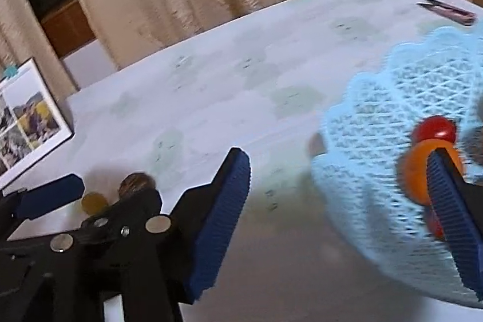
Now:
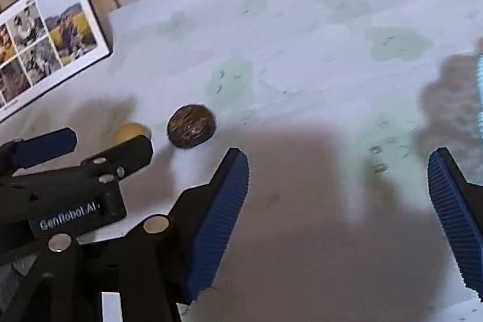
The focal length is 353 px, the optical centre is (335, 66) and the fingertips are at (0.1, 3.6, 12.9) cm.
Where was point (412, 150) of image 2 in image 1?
[299, 190]
